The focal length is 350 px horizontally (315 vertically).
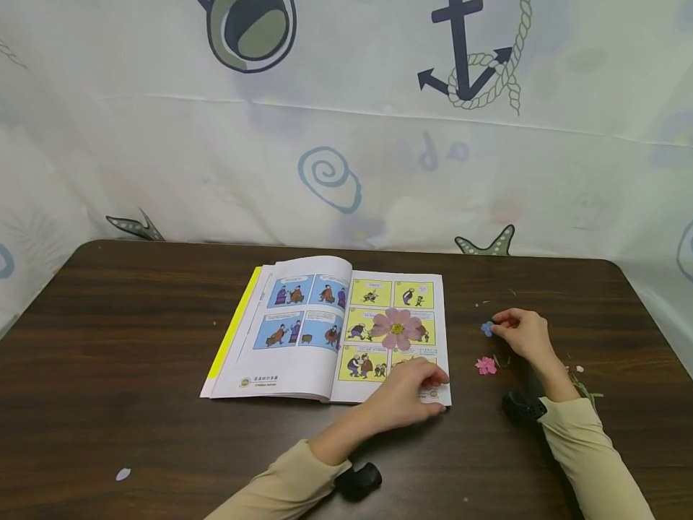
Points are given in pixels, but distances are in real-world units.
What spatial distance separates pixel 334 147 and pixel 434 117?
0.518 ft

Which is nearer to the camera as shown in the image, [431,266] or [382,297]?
[382,297]

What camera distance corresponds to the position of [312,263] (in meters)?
0.595

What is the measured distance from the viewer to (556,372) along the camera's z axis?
1.336 feet

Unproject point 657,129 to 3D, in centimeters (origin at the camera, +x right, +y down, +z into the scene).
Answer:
(44.9, -21.1, 44.0)

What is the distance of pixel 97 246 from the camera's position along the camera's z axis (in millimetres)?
685

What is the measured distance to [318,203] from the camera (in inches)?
24.31

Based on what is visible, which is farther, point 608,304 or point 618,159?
point 608,304

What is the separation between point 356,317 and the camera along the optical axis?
1.785ft

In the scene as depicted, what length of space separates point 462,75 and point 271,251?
469mm

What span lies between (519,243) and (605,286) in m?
0.186

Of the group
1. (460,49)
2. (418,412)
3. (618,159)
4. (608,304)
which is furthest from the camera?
(608,304)

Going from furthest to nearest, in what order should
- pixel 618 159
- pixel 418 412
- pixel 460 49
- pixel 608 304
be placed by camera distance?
pixel 608 304 → pixel 618 159 → pixel 460 49 → pixel 418 412

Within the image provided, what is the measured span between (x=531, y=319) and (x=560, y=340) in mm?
122

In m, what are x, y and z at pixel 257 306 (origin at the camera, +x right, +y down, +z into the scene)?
(-0.134, 0.080, 0.559)

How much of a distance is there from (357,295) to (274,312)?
0.131m

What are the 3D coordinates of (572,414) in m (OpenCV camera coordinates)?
(0.259, 0.198, 0.363)

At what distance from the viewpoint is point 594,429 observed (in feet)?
1.160

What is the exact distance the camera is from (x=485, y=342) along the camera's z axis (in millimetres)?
526

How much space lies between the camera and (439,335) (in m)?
0.514

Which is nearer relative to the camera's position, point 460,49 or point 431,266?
point 460,49

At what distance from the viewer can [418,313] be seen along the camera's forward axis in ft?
1.788

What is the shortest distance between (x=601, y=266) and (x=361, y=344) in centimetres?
53.3
